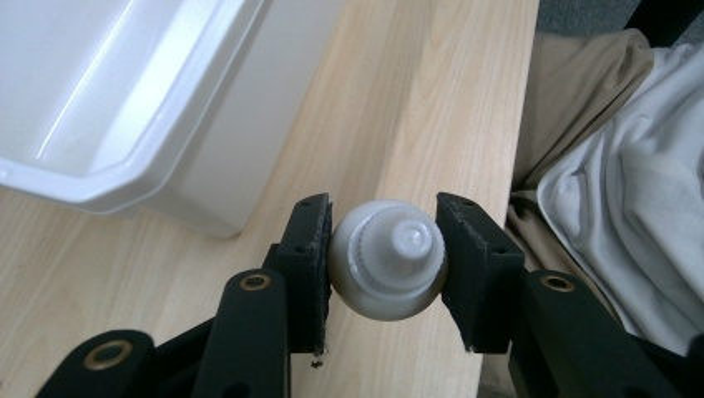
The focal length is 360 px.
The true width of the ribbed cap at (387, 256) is 2.0 centimetres.
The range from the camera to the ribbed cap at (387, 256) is 8.0 centimetres.
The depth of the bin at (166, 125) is 10.6 centimetres.
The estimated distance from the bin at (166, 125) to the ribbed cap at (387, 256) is 7.6 centimetres.
